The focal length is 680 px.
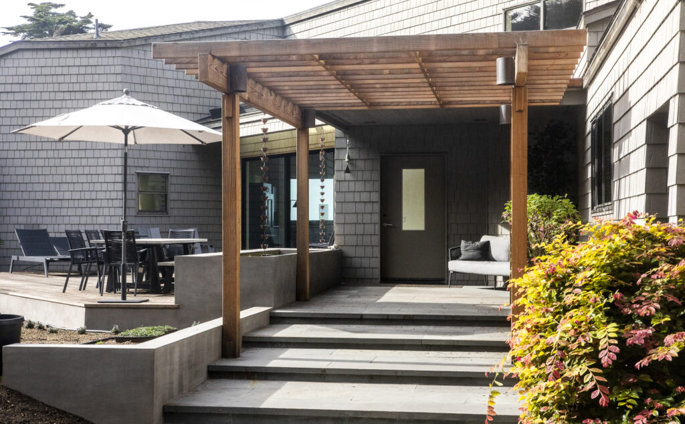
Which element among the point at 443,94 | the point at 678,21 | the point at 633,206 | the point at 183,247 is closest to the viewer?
the point at 678,21

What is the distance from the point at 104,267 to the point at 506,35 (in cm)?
638

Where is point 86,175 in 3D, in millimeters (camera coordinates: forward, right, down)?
(13812, -5210, -742)

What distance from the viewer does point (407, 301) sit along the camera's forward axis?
7688 millimetres

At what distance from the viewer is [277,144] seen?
41.5 feet

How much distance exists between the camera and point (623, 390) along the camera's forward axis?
9.27 feet

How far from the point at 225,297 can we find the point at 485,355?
220 cm

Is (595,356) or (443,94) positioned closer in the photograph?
(595,356)

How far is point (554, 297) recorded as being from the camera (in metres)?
3.32

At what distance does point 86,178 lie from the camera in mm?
13797

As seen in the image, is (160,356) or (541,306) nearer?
(541,306)

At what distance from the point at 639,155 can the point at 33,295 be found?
7354mm

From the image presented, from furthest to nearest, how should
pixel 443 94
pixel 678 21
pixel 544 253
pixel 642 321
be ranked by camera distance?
pixel 544 253 → pixel 443 94 → pixel 678 21 → pixel 642 321

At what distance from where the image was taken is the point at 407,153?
413 inches

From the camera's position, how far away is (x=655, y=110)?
4.52m

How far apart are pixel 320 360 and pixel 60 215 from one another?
10.2 m

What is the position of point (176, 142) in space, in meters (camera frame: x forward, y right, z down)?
(8.96, -2.20, -0.91)

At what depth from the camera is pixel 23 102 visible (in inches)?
549

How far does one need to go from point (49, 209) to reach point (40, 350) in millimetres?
10234

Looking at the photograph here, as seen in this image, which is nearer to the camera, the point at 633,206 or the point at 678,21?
the point at 678,21

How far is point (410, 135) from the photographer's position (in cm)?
1046

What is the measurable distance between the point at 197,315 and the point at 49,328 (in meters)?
1.55

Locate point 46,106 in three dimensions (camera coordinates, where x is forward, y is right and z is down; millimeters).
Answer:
(13898, -6065, -2173)
